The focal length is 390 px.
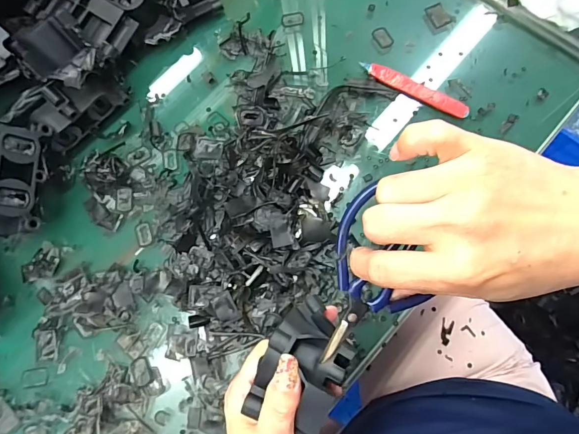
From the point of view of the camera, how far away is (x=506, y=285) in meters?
0.177

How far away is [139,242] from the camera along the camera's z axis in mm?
388

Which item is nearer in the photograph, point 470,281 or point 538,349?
point 470,281

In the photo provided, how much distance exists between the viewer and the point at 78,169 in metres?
0.410

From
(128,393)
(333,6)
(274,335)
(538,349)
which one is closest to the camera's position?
(274,335)

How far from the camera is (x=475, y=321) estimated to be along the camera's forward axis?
479mm

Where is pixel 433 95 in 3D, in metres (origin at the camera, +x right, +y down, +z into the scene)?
(0.143, -0.121, 0.385)

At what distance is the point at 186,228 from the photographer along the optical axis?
365 mm

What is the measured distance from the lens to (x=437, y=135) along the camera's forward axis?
17.5 centimetres

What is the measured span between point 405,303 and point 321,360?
0.200 ft

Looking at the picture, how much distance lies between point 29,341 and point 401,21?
492 mm

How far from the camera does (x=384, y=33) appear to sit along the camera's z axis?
1.371ft

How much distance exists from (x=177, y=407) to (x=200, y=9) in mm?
400

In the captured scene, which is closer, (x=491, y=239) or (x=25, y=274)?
(x=491, y=239)

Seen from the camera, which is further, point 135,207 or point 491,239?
point 135,207

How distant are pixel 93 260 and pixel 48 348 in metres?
0.086

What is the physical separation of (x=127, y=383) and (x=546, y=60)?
0.511 metres

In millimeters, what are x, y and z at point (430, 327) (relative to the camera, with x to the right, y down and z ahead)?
(171, 133, 477)

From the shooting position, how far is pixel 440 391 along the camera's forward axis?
42.9 cm

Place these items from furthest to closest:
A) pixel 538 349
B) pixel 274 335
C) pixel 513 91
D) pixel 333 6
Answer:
pixel 538 349, pixel 333 6, pixel 513 91, pixel 274 335

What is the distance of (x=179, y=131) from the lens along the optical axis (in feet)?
1.335

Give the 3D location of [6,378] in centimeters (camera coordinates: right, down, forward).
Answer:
(-25.6, 14.6, 37.3)

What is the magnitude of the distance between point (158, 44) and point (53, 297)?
0.280 m
